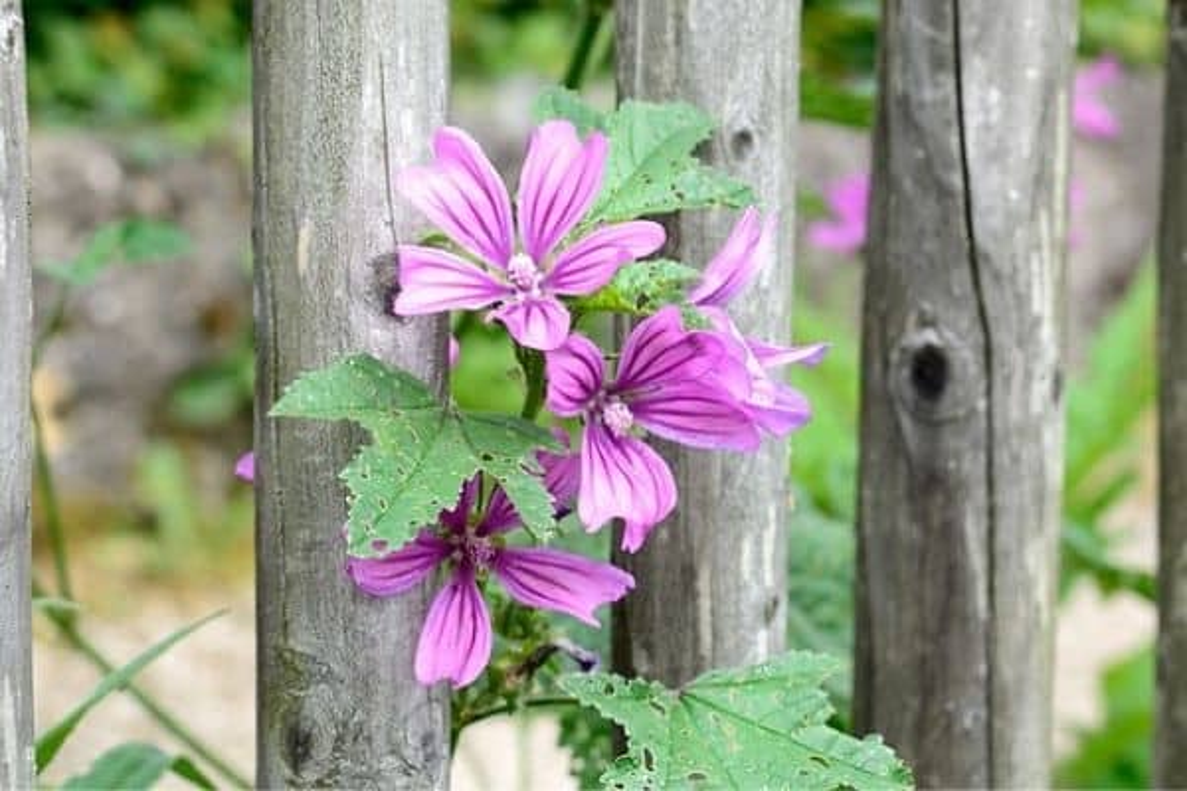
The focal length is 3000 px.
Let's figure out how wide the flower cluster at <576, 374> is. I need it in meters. 0.078 meters
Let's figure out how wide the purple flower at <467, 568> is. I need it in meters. 0.051 meters
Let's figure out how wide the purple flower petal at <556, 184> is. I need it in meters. 0.014 meters
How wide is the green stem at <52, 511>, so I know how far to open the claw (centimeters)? 0.3 centimeters
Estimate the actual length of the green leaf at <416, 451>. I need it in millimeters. 51 millimeters
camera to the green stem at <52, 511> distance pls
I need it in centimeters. 72.0 centimeters
